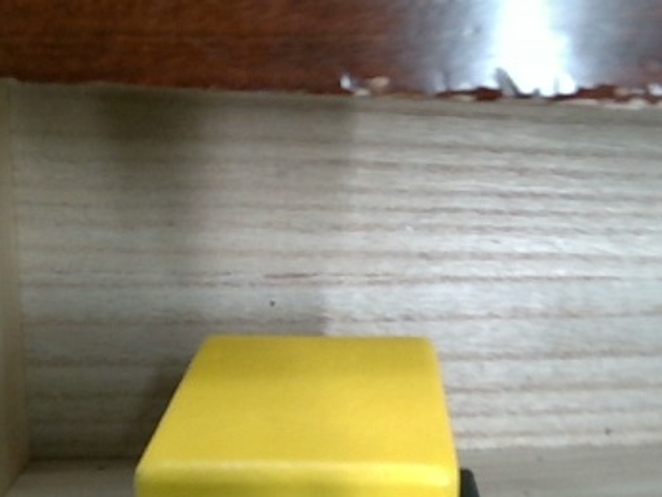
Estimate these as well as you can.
With the surface at column 44, row 2 set to zero depth, the surface at column 423, row 187 sits at 0.10 meters.
From the look of it, the tray floor near column 558, row 277 is 0.23 meters from the camera.
The photo places the surface at column 92, row 337 at a depth of 0.22 meters.
Weighing the surface at column 339, row 463 against the surface at column 82, row 328 for camera distance, the nearer is the surface at column 339, row 463.
The camera is separated from the surface at column 565, row 364 by 0.23 meters.
